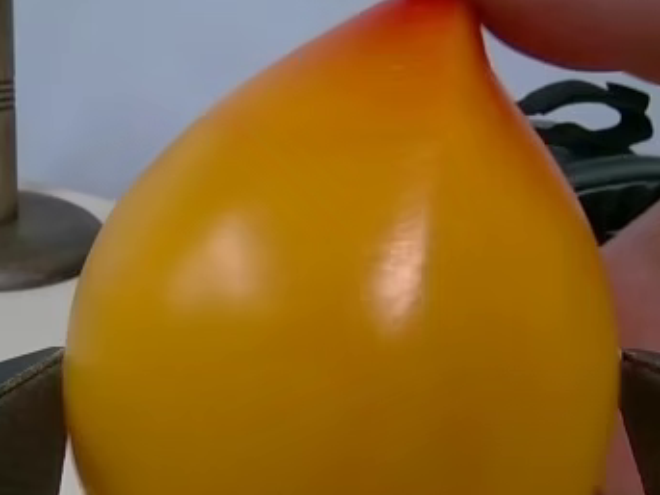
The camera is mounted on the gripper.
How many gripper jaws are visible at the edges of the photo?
Two gripper jaws are visible.
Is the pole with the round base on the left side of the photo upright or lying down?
The pole is upright.
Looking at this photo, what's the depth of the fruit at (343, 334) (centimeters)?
Its depth is about 7.6 centimetres.
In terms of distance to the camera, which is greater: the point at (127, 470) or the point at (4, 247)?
I'd go with the point at (4, 247).
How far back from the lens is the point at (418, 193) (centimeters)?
Depth: 8.0 centimetres.
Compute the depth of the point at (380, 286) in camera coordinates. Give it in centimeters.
Its depth is about 7.7 centimetres.
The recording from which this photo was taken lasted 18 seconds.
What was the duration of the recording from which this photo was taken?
The recording lasted 18 seconds.
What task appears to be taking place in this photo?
A person appears to be holding a smooth yellow-orange object between the jaws of the gripper.
